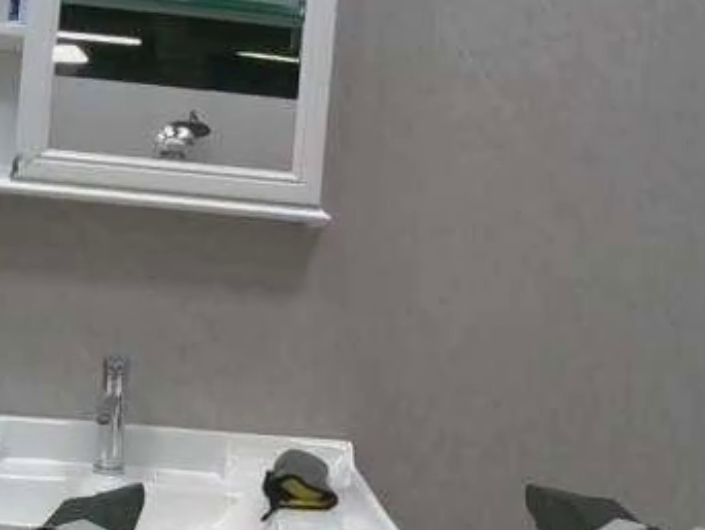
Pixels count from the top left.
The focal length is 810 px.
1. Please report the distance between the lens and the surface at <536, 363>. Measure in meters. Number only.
1.46
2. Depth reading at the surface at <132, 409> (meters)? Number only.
1.35
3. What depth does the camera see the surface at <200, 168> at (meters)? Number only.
1.27
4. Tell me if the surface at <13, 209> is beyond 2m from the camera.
Nope
